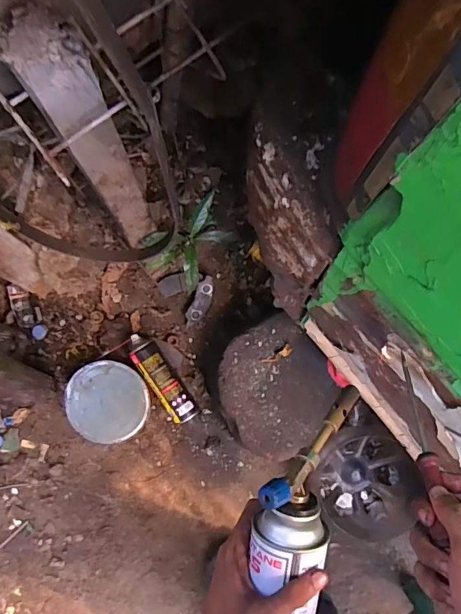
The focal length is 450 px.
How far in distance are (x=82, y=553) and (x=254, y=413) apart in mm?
522

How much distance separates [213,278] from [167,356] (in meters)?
0.209

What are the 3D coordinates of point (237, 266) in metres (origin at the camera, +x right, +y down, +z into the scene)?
(0.017, -0.092, 1.070)

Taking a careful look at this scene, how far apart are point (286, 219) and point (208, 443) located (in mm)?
714

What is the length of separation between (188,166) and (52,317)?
473mm

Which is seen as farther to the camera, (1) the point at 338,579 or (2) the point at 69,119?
(1) the point at 338,579

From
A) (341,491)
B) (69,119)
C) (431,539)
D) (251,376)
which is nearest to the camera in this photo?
(431,539)

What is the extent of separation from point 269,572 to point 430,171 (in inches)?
12.39

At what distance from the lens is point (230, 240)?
1065 mm

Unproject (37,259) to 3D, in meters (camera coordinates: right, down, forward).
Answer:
(-0.351, -0.083, 0.871)

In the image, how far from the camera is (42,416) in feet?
3.437

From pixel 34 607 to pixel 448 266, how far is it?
3.688 feet

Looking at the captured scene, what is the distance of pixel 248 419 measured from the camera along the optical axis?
0.943m

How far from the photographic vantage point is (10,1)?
0.375m

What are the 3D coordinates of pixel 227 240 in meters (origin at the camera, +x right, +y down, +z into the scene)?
(-0.004, -0.148, 1.058)

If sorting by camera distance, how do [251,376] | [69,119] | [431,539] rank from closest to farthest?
[431,539] < [69,119] < [251,376]

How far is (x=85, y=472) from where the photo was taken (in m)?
1.037

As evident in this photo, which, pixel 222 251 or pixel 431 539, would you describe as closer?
pixel 431 539

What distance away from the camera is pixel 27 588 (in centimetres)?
98.7

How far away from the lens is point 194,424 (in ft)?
3.454

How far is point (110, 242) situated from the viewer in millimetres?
996

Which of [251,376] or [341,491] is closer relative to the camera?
[251,376]

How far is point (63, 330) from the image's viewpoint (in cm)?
107.0
